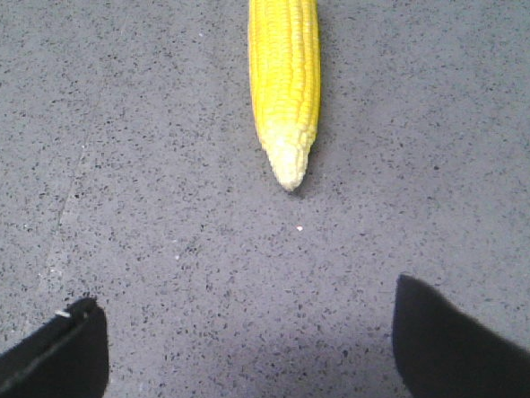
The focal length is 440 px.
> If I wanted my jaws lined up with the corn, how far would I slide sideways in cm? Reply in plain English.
For the corn: 2.1 centimeters right.
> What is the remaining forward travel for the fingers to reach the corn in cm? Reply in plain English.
19.2 centimeters.
